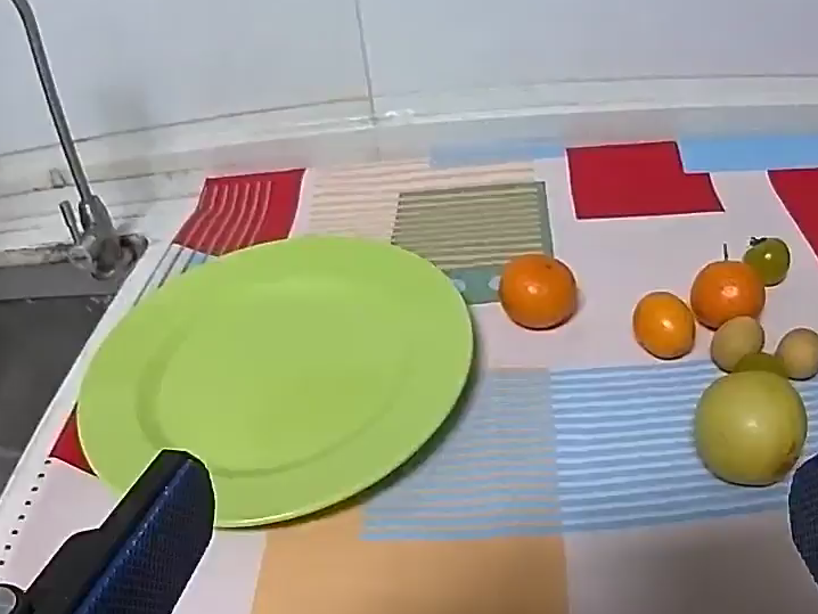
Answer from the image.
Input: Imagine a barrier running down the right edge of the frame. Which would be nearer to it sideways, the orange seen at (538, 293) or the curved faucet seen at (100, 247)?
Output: the orange
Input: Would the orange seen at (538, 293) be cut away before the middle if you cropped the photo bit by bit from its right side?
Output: yes
